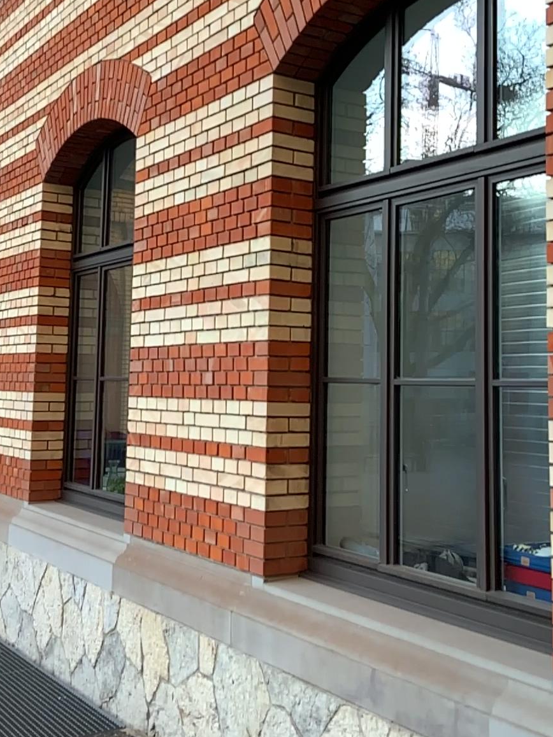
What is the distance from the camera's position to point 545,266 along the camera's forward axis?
10.4 feet

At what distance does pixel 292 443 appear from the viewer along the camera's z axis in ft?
15.5

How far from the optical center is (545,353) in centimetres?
319

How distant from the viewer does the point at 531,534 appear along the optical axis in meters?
3.88

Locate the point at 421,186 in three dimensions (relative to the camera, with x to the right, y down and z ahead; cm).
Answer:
(61, -76, 418)

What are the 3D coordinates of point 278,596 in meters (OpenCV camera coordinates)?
(0.01, 0.98, 4.46)

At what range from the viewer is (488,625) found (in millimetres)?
3724

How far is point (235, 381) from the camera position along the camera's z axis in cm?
491

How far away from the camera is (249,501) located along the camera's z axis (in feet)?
15.8

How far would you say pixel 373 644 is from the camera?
3.84 metres

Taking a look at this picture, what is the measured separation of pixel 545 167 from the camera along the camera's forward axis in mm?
3195

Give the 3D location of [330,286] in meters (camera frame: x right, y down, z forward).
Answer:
(0.26, -0.40, 4.92)
